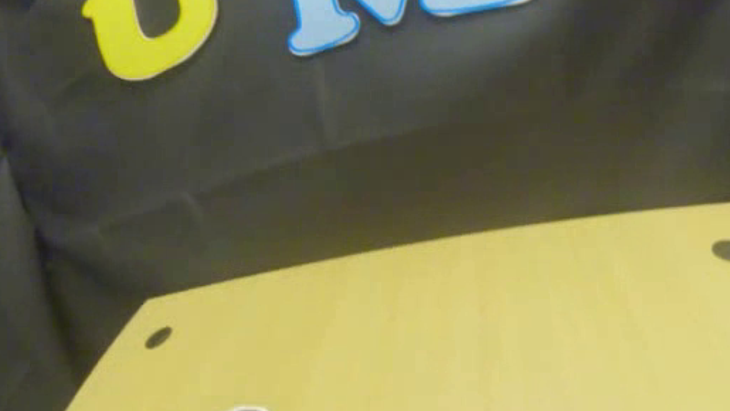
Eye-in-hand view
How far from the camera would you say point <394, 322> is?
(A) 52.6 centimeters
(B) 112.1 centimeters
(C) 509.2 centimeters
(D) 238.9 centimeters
A
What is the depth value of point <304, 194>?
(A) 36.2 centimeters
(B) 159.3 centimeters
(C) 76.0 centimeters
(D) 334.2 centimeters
C
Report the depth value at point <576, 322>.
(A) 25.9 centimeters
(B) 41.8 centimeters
B
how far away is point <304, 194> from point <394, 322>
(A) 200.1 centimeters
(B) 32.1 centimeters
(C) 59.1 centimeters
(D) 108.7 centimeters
B
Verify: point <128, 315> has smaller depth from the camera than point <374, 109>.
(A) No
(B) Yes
A
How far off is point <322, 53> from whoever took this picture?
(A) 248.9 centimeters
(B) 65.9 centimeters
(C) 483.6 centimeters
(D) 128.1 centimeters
B
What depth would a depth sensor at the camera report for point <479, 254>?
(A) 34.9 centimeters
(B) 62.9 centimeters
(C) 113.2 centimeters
B
